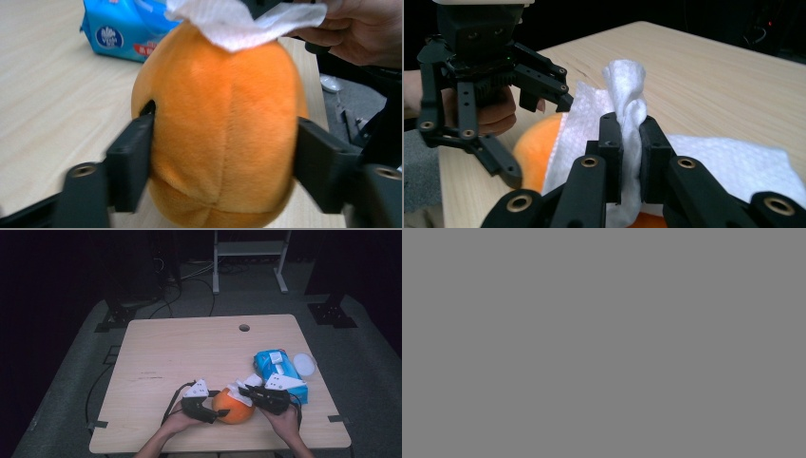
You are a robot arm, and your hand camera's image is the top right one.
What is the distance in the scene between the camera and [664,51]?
1.570 feet

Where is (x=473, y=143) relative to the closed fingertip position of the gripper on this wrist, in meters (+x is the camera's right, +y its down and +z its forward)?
(-0.095, 0.013, 0.022)

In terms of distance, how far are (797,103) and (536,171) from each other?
381 millimetres

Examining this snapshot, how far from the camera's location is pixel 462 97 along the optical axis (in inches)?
5.84

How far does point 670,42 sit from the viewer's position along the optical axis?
1.719 ft

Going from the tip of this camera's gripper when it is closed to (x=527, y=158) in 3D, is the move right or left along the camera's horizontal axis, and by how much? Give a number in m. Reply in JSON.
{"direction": "left", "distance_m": 0.053}

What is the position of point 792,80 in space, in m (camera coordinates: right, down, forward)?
(0.326, -0.058, 0.354)

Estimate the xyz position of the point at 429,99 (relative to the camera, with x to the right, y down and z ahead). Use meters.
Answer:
(-0.120, -0.010, 0.139)

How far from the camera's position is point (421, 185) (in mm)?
1009

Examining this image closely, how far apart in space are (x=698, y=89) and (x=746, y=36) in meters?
1.544

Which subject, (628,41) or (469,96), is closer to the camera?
(469,96)

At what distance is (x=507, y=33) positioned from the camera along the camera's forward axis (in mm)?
173

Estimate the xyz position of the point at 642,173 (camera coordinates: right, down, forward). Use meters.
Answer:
(0.015, 0.023, 0.081)

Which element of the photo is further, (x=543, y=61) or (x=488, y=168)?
(x=543, y=61)

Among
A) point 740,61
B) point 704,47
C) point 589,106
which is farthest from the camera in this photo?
point 704,47

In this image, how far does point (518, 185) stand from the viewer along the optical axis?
12.2 centimetres

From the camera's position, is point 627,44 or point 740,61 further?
point 627,44

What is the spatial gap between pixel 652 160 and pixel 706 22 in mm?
1680

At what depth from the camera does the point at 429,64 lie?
15.3 cm

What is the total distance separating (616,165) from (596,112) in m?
0.060

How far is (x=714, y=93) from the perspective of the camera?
1.114 ft

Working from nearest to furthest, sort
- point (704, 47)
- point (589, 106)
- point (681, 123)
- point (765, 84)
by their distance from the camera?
point (589, 106)
point (681, 123)
point (765, 84)
point (704, 47)

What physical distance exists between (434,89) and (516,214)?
142 mm

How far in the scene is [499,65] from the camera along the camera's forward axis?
0.174m

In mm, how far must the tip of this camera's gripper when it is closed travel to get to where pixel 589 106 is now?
32

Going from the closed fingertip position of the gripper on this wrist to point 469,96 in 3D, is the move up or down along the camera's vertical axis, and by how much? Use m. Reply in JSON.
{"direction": "up", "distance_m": 0.019}

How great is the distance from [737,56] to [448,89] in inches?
19.82
